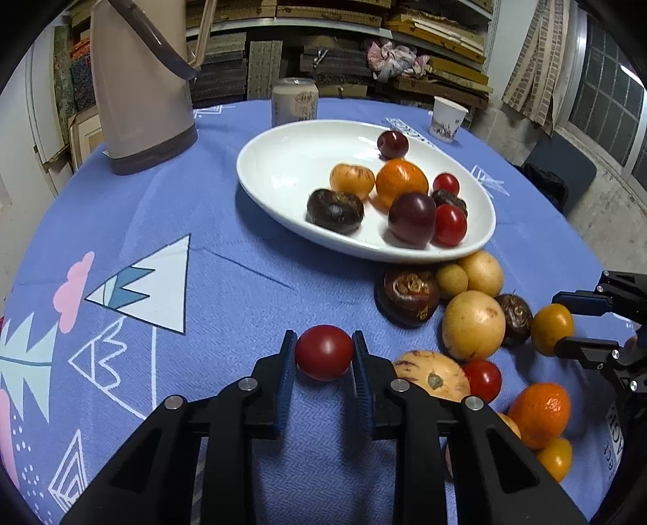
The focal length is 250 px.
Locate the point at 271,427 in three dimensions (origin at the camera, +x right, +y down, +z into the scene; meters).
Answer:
(-0.016, 0.046, 0.064)

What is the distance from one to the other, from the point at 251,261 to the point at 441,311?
140mm

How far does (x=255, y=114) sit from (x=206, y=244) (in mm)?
340

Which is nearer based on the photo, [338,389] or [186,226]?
[338,389]

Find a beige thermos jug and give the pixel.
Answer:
(138,89)

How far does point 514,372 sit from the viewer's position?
5.26 inches

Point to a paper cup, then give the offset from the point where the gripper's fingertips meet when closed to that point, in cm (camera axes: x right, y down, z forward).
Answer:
(447, 119), offset (23.8, -33.5, 23.8)

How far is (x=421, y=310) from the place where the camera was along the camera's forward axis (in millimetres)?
141

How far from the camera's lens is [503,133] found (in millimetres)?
1117

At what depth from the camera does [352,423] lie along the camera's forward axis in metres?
0.11

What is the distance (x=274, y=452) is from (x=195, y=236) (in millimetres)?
170

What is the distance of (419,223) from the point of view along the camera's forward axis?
15.9cm

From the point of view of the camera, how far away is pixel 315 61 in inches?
35.53

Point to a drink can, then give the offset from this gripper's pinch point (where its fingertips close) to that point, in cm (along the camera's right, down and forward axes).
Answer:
(294, 101), offset (-3.8, -25.8, 13.2)

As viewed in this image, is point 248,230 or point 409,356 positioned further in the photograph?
point 248,230

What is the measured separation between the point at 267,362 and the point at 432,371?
7.6 centimetres

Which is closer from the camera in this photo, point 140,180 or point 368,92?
point 140,180

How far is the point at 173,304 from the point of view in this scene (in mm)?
146

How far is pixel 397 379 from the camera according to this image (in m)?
0.08

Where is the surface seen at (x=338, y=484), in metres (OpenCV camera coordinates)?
(0.007, 0.106, 0.092)

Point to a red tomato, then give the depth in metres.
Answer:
(324,355), 0.107 metres

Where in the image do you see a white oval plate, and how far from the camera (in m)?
(291,162), 0.251 m
